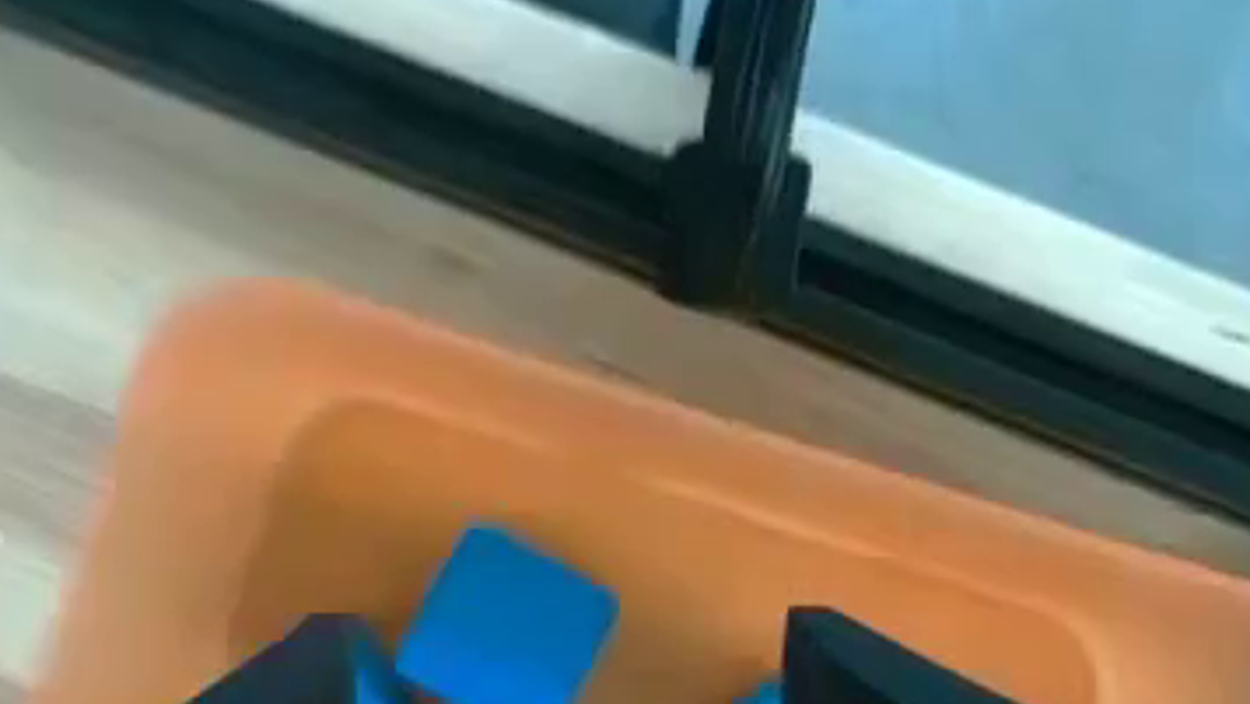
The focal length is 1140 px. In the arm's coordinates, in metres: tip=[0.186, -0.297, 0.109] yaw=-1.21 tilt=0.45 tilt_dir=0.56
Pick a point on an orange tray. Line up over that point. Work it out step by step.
Orange tray: at (383, 429)
Going straight down, the gripper lands at: (585, 611)
Offset right in the image ≈ -0.041 m
Offset up in the image ≈ 0.036 m
Image right, in the arm's axes = (cos(yaw), sin(yaw)) = (cos(-1.21), sin(-1.21)) = (0.353, -0.936)
Image up, in the arm's axes = (-sin(yaw), cos(yaw)) = (0.936, 0.353)
Move = offset right * image right + offset up * image up = -0.041 * (0.353, -0.936) + 0.036 * (0.936, 0.353) = (0.019, 0.051) m
Goal = tip + move = (0.186, -0.297) + (0.019, 0.051) = (0.205, -0.246) m
Length of the move = sqrt(0.019^2 + 0.051^2) = 0.054 m
Lined up to begin with (within 0.02 m)? 0.054 >= 0.02, so no
